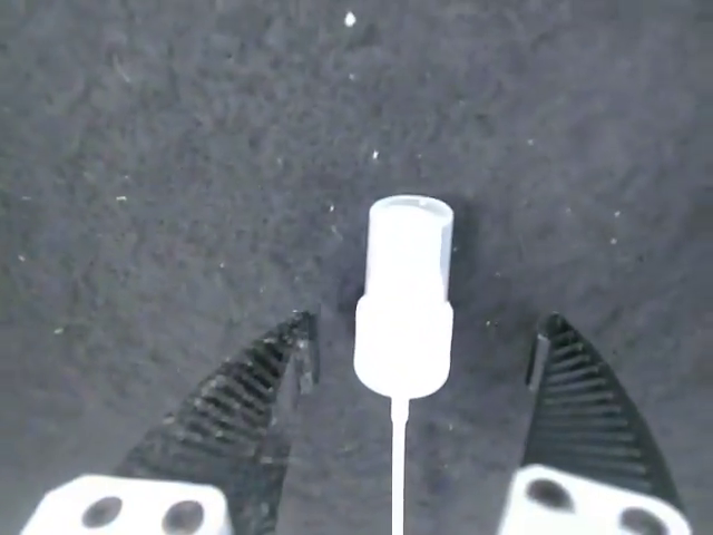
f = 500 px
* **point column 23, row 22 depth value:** 10 centimetres
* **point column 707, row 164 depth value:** 10 centimetres
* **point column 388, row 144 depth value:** 10 centimetres
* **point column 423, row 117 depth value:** 10 centimetres
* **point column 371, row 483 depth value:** 15 centimetres
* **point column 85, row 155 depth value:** 11 centimetres
